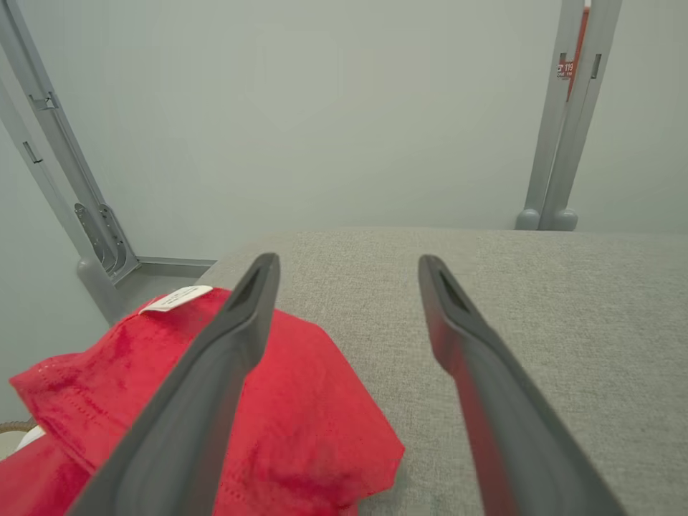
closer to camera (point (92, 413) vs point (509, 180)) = point (92, 413)
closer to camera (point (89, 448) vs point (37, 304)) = point (89, 448)
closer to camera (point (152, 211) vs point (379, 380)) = point (379, 380)
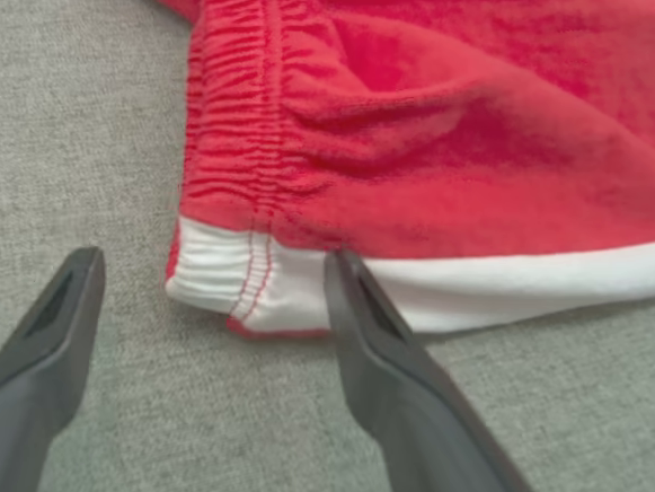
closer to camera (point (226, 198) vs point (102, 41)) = point (226, 198)
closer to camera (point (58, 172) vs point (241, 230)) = point (241, 230)
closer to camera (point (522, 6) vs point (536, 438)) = point (536, 438)
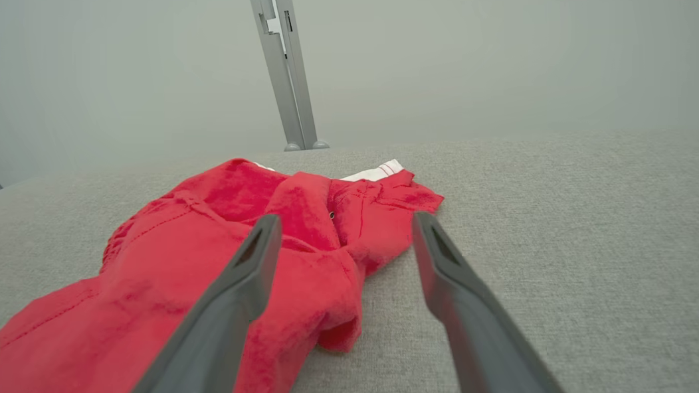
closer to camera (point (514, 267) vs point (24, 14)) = point (514, 267)
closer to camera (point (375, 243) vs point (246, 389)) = point (246, 389)
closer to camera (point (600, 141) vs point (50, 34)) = point (600, 141)
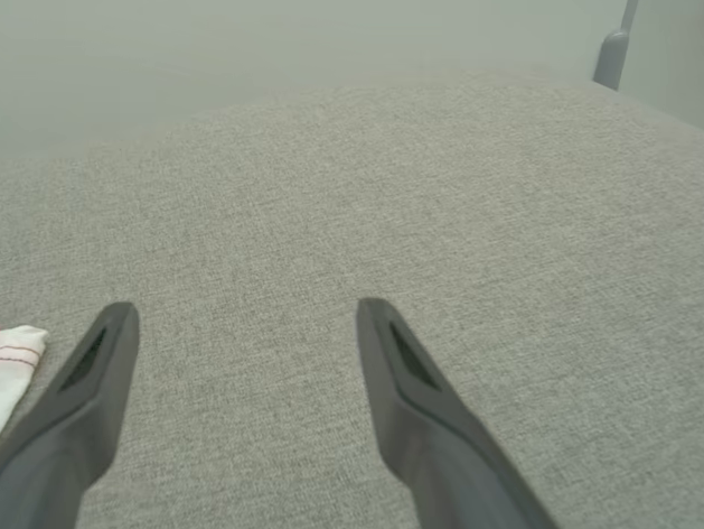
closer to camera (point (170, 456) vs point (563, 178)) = point (170, 456)
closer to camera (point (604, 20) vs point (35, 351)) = point (35, 351)
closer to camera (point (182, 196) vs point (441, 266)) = point (441, 266)
